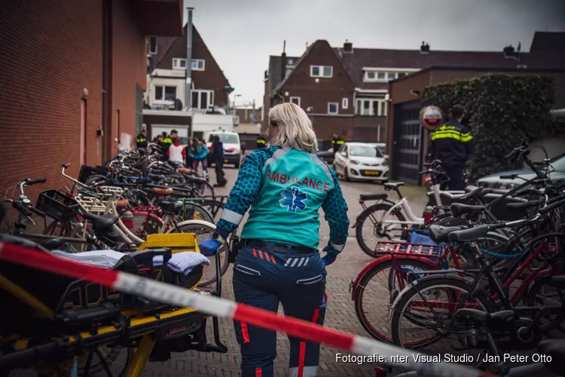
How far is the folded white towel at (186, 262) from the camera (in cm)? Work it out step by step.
Edge pixels: (170, 269), (202, 254)
True span ≈ 21.0 cm
Span in pixels = √((202 - 170)² + (269 - 254)²) = 35 px
Focal length ≈ 640 px
Distance from the camera = focal length × true span / span in pixels = 640 × 21.0 / 35 = 384.0 cm
